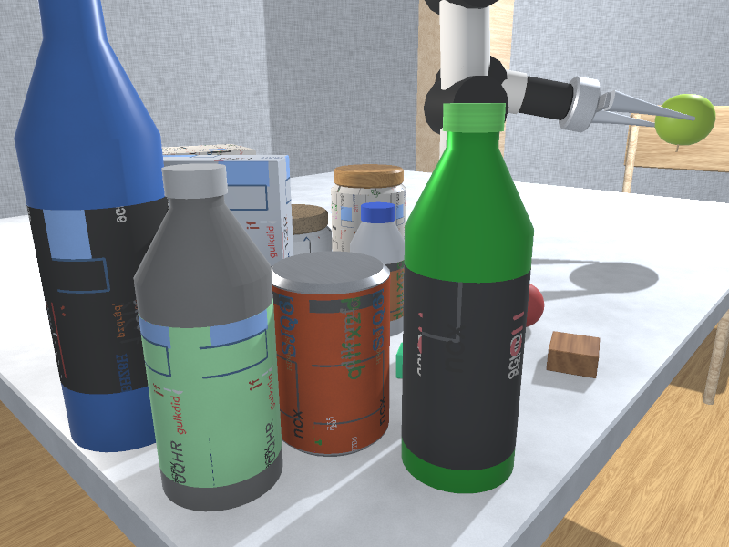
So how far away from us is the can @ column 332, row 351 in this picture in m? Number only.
0.311
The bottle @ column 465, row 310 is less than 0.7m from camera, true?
yes
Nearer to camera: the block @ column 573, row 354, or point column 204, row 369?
point column 204, row 369
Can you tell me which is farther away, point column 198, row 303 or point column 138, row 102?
point column 138, row 102
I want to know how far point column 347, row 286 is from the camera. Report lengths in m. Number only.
0.304
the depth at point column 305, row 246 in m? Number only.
0.499
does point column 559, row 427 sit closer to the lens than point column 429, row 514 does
no
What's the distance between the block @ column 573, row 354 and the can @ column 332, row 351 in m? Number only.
0.213
